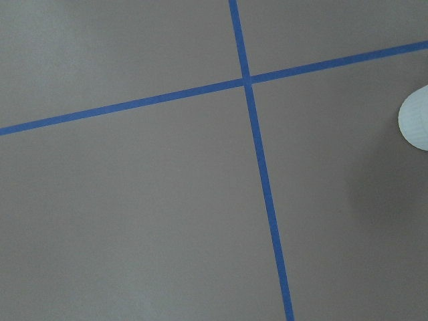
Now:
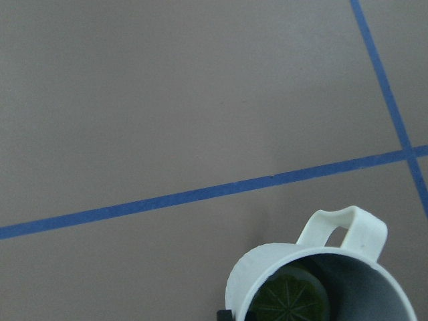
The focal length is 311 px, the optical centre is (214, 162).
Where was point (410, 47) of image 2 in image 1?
out of view
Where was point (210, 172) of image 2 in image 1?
[416, 32]
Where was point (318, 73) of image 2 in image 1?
out of view
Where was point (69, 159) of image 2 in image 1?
[311, 25]
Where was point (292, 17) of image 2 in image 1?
out of view
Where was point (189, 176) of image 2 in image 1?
[400, 35]
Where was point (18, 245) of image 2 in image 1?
[283, 84]
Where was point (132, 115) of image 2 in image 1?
out of view
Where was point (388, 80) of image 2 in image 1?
out of view
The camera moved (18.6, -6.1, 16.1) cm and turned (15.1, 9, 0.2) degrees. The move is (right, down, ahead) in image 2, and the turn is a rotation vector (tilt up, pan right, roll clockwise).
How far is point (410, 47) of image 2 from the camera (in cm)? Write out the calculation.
Match in image 1: out of view, so can't triangulate
Estimated depth: about 32.3 cm
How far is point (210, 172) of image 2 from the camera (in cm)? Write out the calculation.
Match in image 1: (416, 32)
Lens distortion: small
Corrected for the turn = (416, 32) rotated by (-15.1, -9, -0.2) degrees = (342, 126)
Disparity in x = 342 - 210 = 132 px
Pixels from centre = 342 - 214 = 128 px
Depth = (focal length * move right - pixels from centre * move ahead) / disparity = (311 * 18.6 - 128 * 16.1) / 132 = (5784.6 - 2060.8) / 132 = 3723.8 / 132 = 28.2 cm
